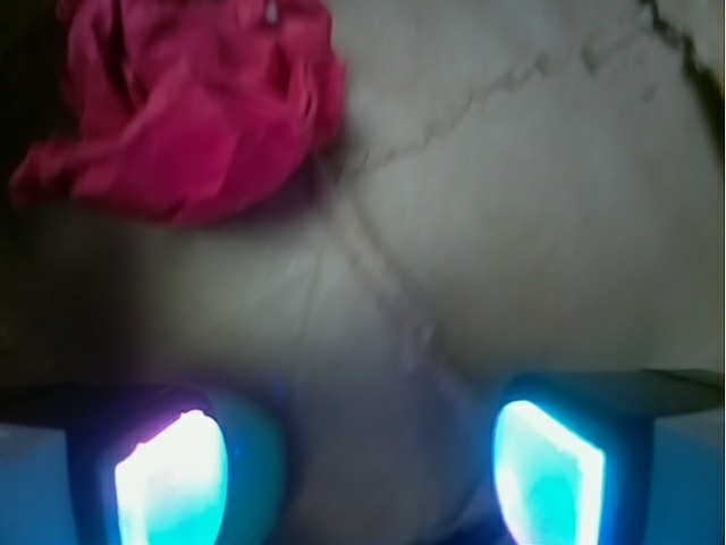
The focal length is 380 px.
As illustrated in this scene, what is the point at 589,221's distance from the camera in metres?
0.096

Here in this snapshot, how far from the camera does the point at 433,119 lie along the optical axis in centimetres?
9.4

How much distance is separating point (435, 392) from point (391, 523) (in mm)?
40

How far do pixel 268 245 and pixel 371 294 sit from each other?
0.097 ft

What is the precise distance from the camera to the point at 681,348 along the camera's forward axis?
0.319ft

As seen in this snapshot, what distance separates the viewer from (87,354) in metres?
0.101

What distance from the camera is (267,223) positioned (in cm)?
9.6

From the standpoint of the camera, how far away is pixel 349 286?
0.318 feet

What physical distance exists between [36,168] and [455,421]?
0.103m

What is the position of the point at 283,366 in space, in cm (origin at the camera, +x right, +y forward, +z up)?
(-1.6, 10.0, -2.3)

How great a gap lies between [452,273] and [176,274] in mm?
73

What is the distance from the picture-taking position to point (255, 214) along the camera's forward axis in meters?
0.096

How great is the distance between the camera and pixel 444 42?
92 mm

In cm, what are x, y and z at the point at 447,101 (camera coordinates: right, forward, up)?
(2.6, 9.4, 4.5)

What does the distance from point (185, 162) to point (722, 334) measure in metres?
0.142

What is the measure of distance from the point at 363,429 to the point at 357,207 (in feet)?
0.193

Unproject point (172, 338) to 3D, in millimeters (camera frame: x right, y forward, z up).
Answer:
(-46, 100, -16)

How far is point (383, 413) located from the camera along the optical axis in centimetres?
9.9
